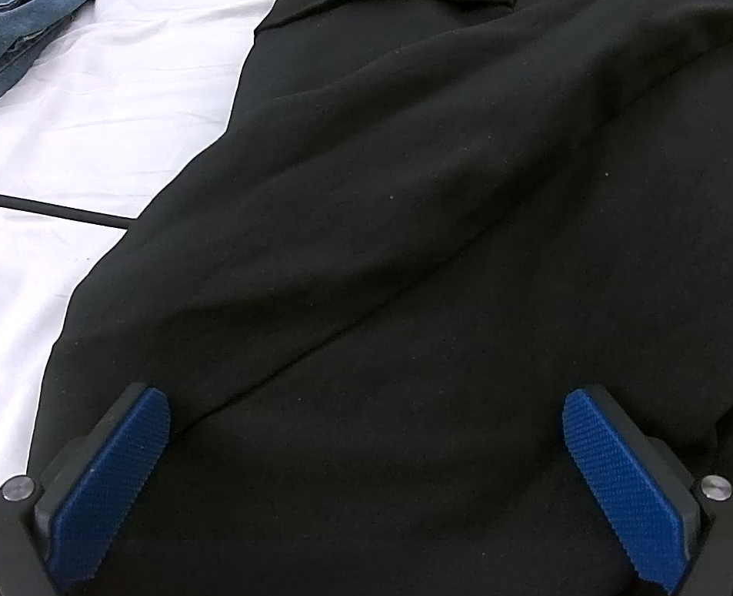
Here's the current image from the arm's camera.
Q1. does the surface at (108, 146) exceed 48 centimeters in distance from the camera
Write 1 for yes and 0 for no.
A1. 0

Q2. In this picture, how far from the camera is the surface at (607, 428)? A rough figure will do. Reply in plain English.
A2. 8 centimeters.

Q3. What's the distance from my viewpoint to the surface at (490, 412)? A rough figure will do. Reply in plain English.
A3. Roughly 10 centimeters from the viewpoint.

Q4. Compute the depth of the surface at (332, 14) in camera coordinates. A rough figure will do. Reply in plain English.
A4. About 18 centimeters.

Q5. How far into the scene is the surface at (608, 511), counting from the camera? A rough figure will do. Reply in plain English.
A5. Maybe 8 centimeters.

